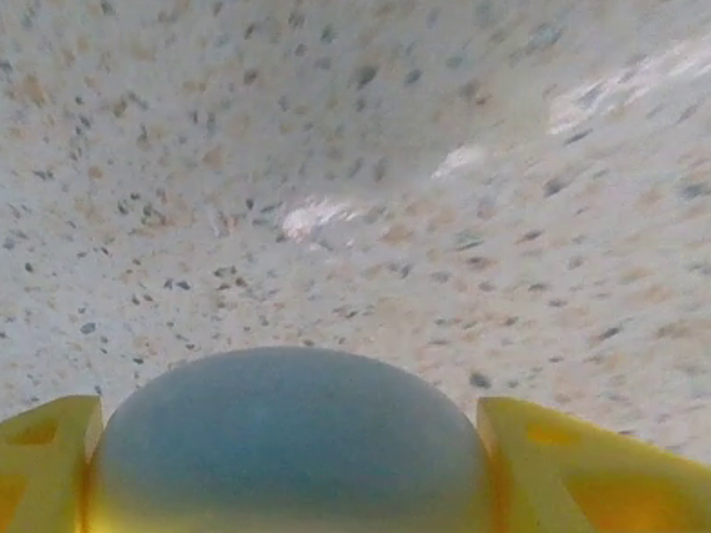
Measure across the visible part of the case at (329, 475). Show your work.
Real size ≈ 4.3 cm
Opposite edges: (93, 475), (483, 475)
Apparent size = 483 - 93 = 390 px
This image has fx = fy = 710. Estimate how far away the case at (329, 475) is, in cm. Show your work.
Distance from the camera = focal length * real size / apparent size = 710 * 4.3 / 390 = 7.8 cm
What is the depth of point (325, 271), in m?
0.146
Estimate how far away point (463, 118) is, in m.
0.125
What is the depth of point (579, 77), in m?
0.118
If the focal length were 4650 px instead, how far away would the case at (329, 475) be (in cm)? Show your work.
Distance from the camera = focal length * real size / apparent size = 4650 * 4.3 / 390 = 51.3 cm
